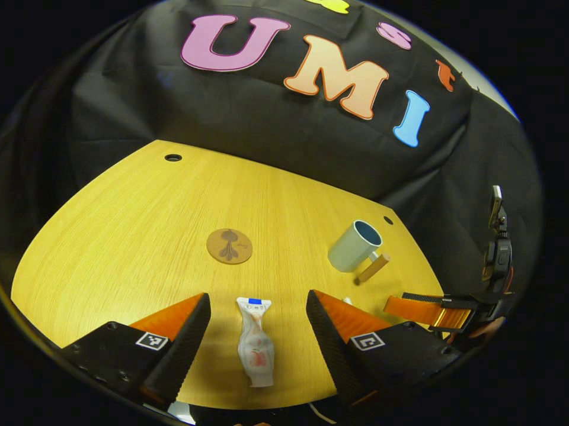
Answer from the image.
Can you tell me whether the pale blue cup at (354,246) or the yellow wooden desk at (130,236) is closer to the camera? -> the yellow wooden desk
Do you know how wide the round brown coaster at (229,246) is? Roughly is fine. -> 8 cm
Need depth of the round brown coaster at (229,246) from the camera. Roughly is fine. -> 32 cm
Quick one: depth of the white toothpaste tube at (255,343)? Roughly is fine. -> 19 cm
